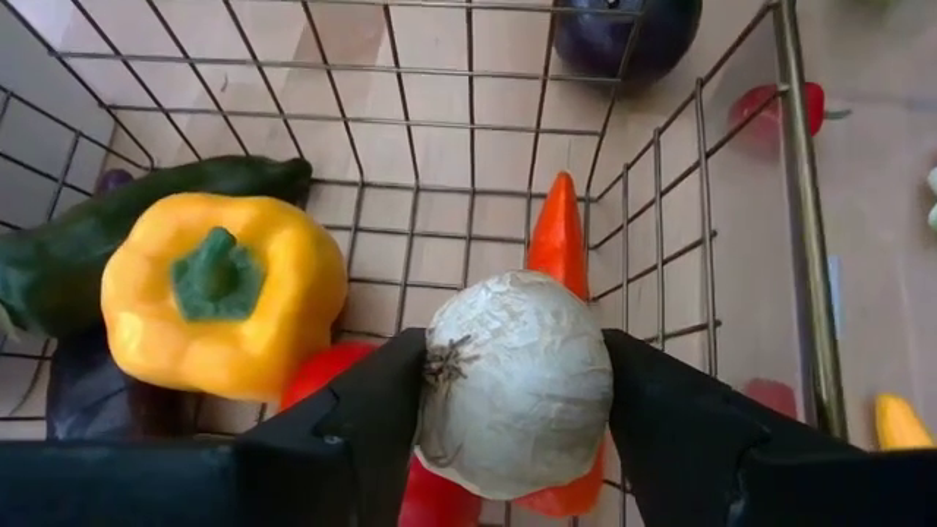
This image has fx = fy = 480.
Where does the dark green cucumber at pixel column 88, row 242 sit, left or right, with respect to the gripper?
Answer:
It's left for the dark green cucumber at pixel column 88, row 242.
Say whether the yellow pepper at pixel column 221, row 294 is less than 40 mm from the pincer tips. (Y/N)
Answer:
N
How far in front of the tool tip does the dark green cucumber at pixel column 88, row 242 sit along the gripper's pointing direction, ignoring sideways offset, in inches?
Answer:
Looks like 2.6 in.
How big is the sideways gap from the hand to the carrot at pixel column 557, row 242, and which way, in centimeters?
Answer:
Close to 2.4 cm right.
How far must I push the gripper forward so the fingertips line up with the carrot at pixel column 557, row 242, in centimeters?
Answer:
Still 8.8 cm.
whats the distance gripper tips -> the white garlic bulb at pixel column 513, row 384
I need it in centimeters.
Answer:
Looks like 2.3 cm.
